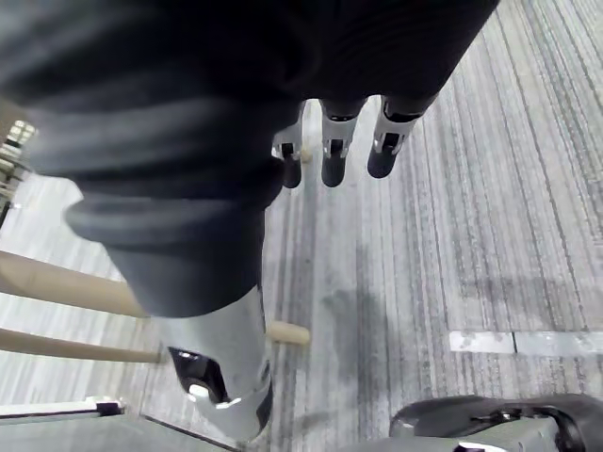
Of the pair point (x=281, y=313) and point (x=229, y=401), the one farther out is point (x=281, y=313).
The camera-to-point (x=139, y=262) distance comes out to 2 inches.
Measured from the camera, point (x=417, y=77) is 3 inches away.
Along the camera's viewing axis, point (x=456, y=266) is 13 inches out.
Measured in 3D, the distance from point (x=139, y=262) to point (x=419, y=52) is 3 inches.
